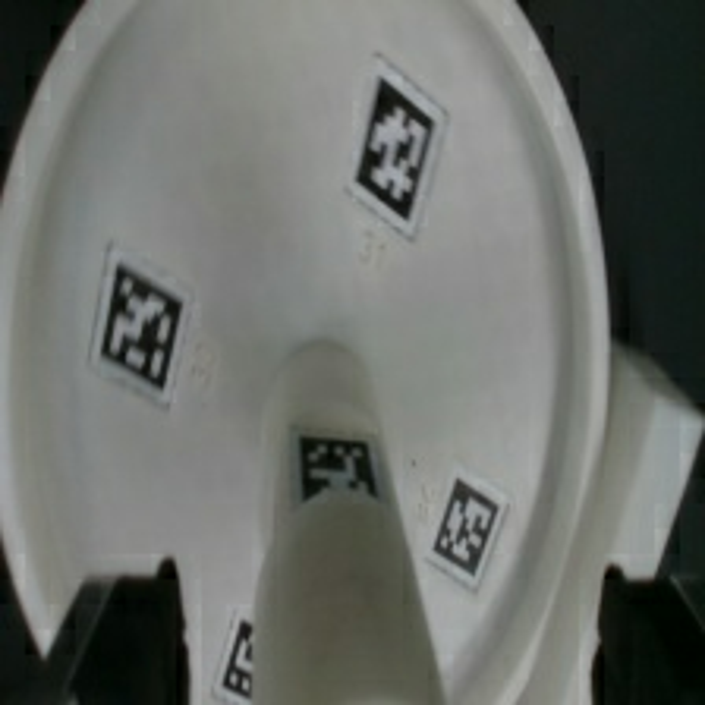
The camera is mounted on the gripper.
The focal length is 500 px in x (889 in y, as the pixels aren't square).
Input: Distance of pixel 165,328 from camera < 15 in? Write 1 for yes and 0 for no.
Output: 1
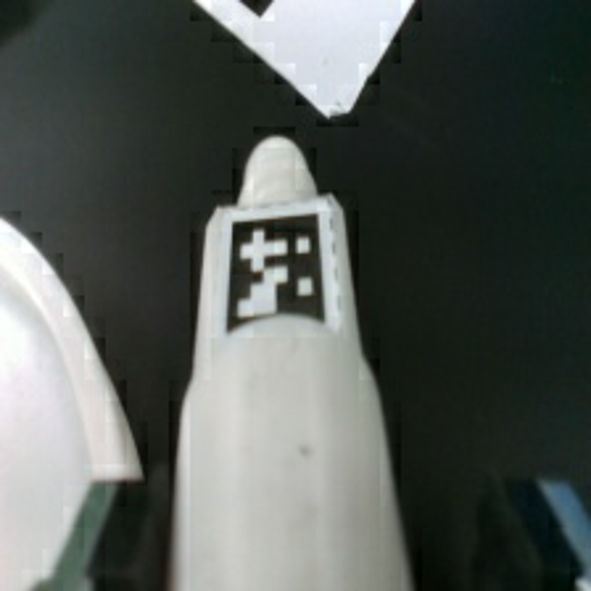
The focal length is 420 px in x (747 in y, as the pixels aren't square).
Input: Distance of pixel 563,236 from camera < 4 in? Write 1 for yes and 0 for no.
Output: 0
